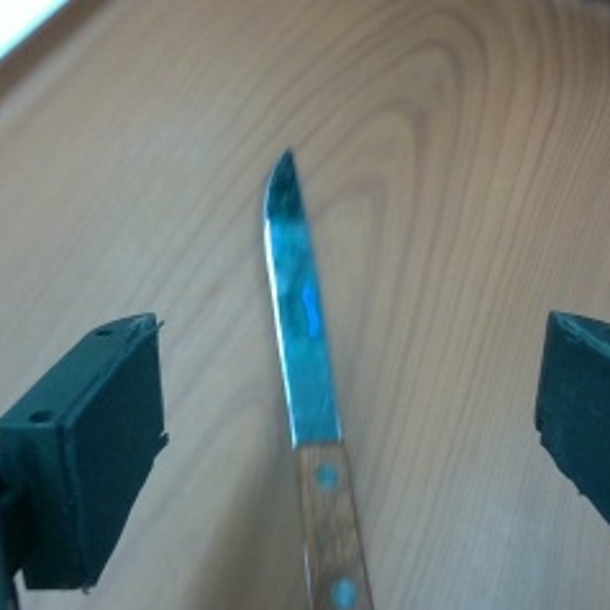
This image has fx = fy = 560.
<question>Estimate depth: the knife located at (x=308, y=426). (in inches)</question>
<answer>The distance between the lens and the knife located at (x=308, y=426) is 6.0 in.</answer>
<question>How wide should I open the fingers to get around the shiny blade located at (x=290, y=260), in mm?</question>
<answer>To grasp the shiny blade located at (x=290, y=260), the gripper must open about 14 mm.</answer>
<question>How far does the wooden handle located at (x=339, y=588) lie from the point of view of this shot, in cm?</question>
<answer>Measured from the camera, the wooden handle located at (x=339, y=588) is 13.3 cm away.</answer>
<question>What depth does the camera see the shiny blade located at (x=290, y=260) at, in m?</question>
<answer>Along the camera's viewing axis, the shiny blade located at (x=290, y=260) is 0.181 m out.</answer>
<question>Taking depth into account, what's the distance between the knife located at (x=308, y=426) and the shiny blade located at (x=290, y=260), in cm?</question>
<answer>Measured point to point, the knife located at (x=308, y=426) and the shiny blade located at (x=290, y=260) are 5.6 cm apart.</answer>
